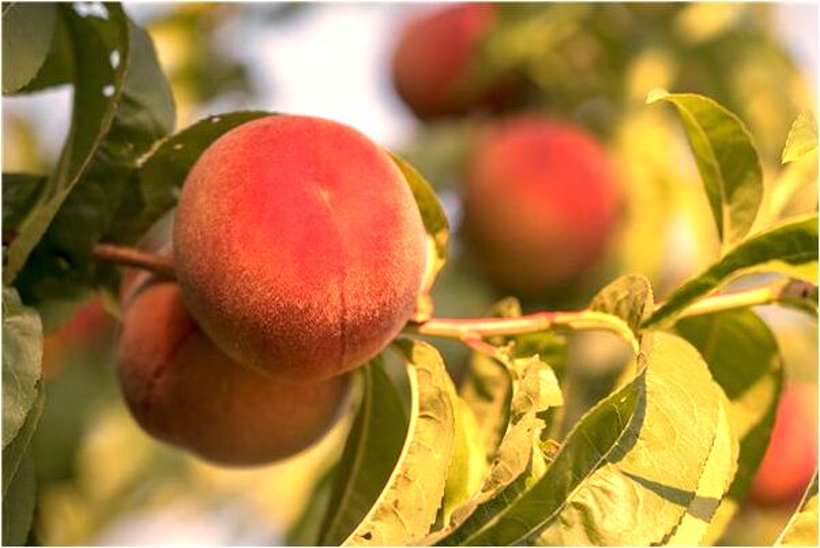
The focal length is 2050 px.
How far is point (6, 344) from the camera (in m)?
0.517
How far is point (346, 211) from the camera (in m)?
0.544
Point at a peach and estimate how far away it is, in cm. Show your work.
Location: (298, 247)
Opposite edges: (255, 122), (339, 372)
Apparent span = √((339 - 255)² + (372 - 122)²) = 264 px
Actual span ≈ 7.0 cm
Depth = focal length × actual span / apparent span = 2050 × 7.0 / 264 = 54.4 cm
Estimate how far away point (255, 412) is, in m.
0.596
